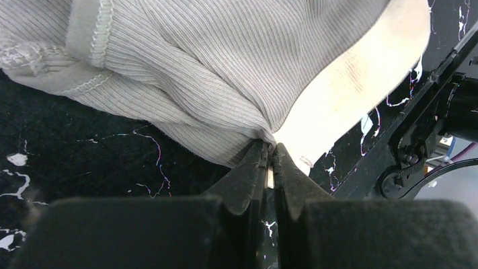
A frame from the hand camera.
Q1. Does the ribbed cloth @ (185,38) lie closer than 15 cm to the tips of the claw?
(1) No
(2) Yes
A1. (2)

